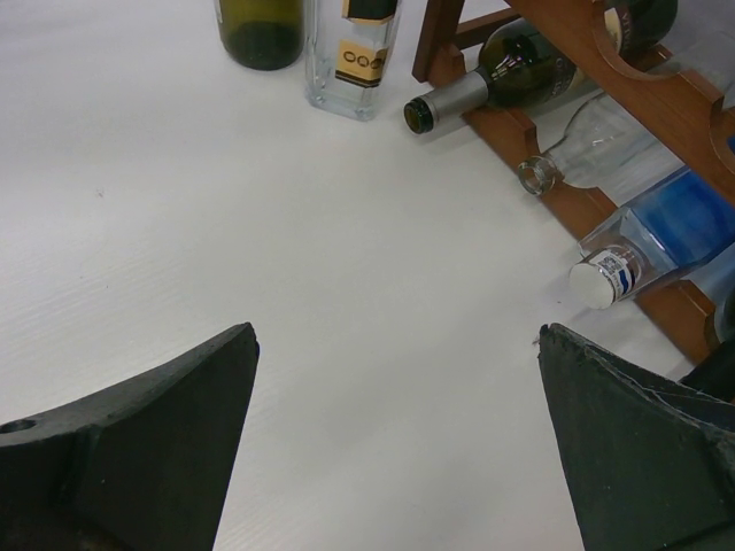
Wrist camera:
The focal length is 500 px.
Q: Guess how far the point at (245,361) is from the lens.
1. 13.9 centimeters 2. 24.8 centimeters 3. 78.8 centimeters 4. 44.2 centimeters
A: 1. 13.9 centimeters
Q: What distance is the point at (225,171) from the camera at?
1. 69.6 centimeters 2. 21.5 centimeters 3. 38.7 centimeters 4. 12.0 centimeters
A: 3. 38.7 centimeters
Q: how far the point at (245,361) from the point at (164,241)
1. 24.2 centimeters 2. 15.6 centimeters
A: 1. 24.2 centimeters
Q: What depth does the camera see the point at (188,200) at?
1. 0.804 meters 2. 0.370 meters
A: 2. 0.370 meters
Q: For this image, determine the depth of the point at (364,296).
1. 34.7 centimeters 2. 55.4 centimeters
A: 1. 34.7 centimeters
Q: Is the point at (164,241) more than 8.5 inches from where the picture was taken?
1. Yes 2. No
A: 1. Yes
